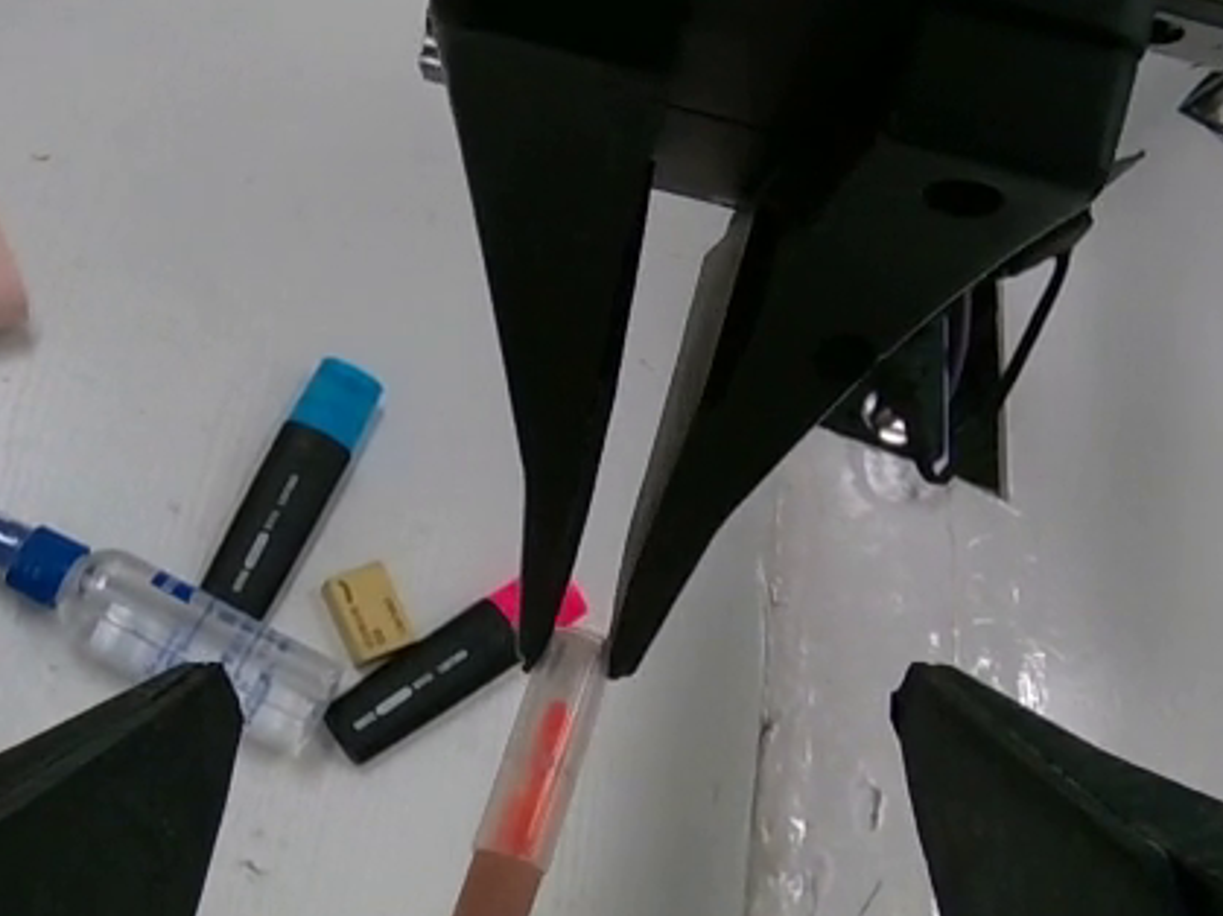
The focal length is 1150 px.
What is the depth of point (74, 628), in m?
0.365
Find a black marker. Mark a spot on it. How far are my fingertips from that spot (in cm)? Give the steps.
Where the fingertips would meet: pixel (564, 686), depth ≈ 14.9 cm
Black marker: pixel (287, 500), depth ≈ 40.0 cm
Ahead = object depth − fingertip depth = 40.0 − 14.9 = 25.1 cm
Right of the fingertips ≈ -10.7 cm
Down from the fingertips ≈ -3.8 cm
Straight-line distance = √(ahead² + right² + down²) = √(25.1² + (-10.7)² + (-3.8)²) = 27.5 cm
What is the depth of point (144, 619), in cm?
36.3
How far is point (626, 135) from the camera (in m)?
0.109
